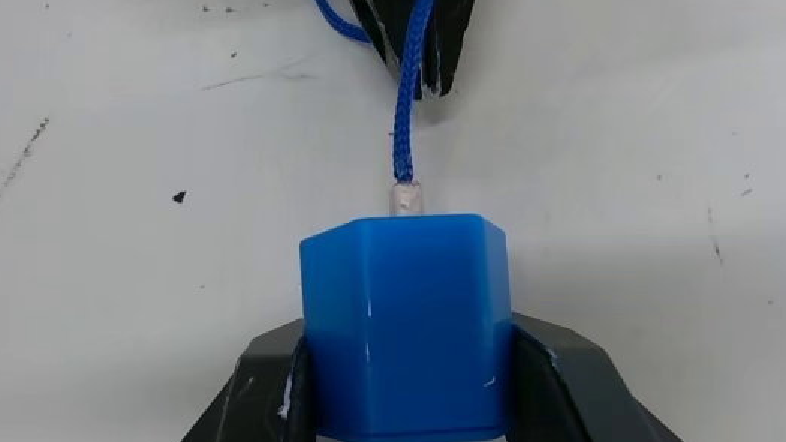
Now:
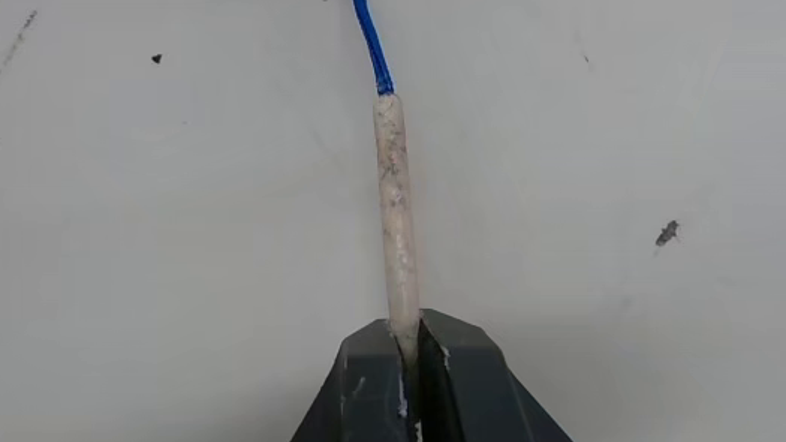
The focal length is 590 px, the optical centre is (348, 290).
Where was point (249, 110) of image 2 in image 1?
[282, 275]
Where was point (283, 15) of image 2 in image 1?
[338, 148]
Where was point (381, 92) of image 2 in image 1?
moved
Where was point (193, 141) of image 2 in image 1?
[212, 309]
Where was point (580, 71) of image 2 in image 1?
[706, 258]
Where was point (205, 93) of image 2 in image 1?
[233, 245]
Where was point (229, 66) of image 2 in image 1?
[265, 212]
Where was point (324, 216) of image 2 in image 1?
hidden
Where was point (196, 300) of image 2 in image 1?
out of view
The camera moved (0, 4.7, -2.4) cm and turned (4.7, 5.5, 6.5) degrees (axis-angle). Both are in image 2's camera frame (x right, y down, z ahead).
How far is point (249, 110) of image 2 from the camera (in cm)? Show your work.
Match in image 1: (282, 275)
Lens distortion: small
Without the rotation = (282, 275) rotated by (-4.7, -5.5, -6.5) degrees = (225, 334)
Disparity in y = 334 − 110 = 224 px
Pixels from centre = 334 − 290 = 44 px
Depth = (focal length × move down − pixels from centre × move ahead) ÷ disparity = (590 × 4.7 − 44 × (-2.4)) ÷ 224 = (2773 − (-105.6)) ÷ 224 = 2878.6 ÷ 224 = 12.9 cm
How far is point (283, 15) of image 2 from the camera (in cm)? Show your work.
Match in image 1: (338, 148)
Lens distortion: small
Without the rotation = (338, 148) rotated by (-4.7, -5.5, -6.5) degrees = (269, 203)
Disparity in y = 203 − 15 = 188 px
Pixels from centre = 203 − 290 = -87 px
Depth = (focal length × move down − pixels from centre × move ahead) ÷ disparity = (590 × 4.7 − (-87) × (-2.4)) ÷ 188 = (2773 − 208.8) ÷ 188 = 2564.2 ÷ 188 = 13.6 cm
